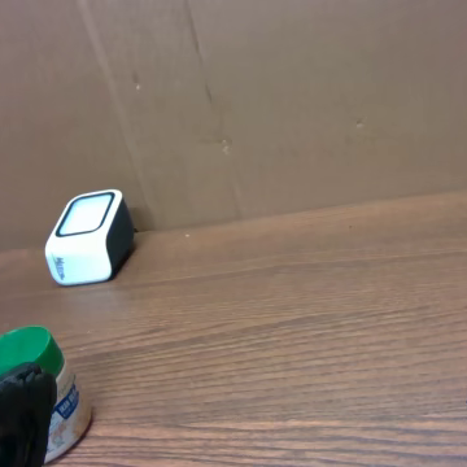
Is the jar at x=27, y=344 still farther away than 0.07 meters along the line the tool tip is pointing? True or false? true
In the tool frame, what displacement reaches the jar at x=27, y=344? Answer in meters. Shift 0.182 meters left, 0.134 meters down and 0.175 meters forward.
